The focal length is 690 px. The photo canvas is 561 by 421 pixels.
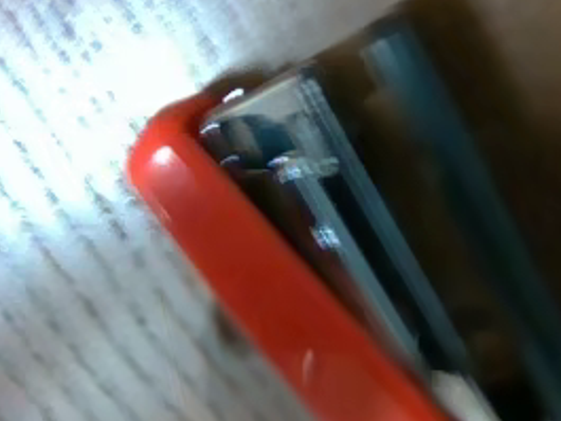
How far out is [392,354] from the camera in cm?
9.2

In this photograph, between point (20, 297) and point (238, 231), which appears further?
point (20, 297)

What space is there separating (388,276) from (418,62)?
0.091ft

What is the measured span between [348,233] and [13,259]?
5.9 centimetres

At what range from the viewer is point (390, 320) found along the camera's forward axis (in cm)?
9.1

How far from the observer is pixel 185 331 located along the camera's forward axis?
0.12m

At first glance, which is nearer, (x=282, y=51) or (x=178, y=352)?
(x=282, y=51)

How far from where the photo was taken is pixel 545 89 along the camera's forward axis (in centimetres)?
9.3

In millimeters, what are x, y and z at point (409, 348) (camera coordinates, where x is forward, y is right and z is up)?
(91, 17, -19)

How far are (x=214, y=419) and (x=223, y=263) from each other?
0.05 meters

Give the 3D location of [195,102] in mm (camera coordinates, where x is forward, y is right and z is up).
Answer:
(104, -11, 15)

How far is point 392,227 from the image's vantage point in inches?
3.48

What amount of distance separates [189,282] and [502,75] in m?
0.06

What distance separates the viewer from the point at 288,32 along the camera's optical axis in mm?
98

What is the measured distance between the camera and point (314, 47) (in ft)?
0.32

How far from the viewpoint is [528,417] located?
94 mm

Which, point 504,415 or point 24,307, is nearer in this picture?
point 504,415

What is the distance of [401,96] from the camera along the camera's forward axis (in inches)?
3.49

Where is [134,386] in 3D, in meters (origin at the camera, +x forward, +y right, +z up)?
(0.125, -0.024, -0.030)
